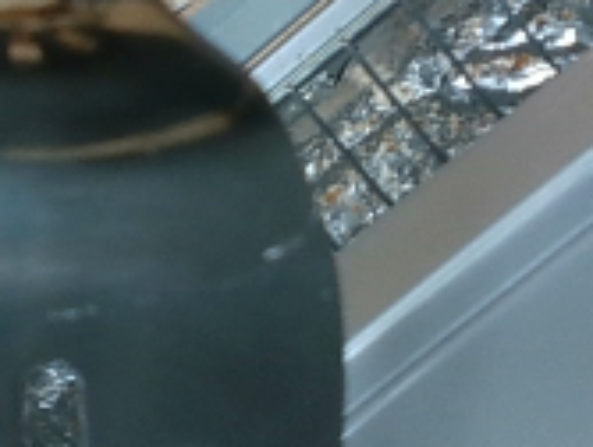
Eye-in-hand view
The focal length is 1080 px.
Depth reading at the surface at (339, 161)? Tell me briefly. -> Close to 0.344 m.
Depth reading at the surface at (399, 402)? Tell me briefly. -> Close to 0.175 m.
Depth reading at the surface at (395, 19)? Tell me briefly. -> Close to 0.322 m.
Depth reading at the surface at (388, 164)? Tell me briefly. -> Close to 0.346 m.
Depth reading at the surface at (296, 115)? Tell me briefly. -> Close to 0.329 m.
